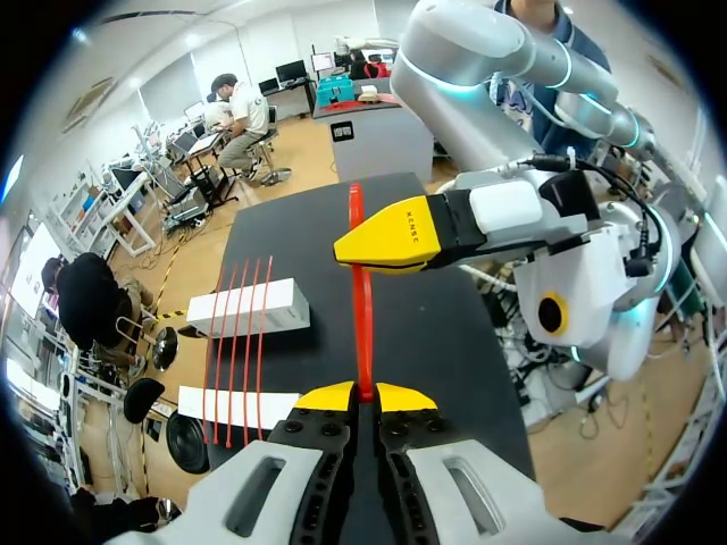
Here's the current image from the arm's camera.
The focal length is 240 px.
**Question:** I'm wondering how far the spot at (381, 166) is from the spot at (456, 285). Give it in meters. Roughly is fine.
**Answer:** 1.55 meters.

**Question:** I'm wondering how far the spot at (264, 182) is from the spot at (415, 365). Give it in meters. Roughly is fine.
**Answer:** 2.57 meters.

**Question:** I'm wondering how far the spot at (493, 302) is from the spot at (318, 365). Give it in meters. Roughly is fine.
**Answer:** 1.06 meters.

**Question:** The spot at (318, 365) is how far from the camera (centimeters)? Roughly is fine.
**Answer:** 47 centimeters.

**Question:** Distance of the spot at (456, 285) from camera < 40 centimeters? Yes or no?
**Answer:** No.

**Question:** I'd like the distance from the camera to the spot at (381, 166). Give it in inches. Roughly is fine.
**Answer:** 70 inches.

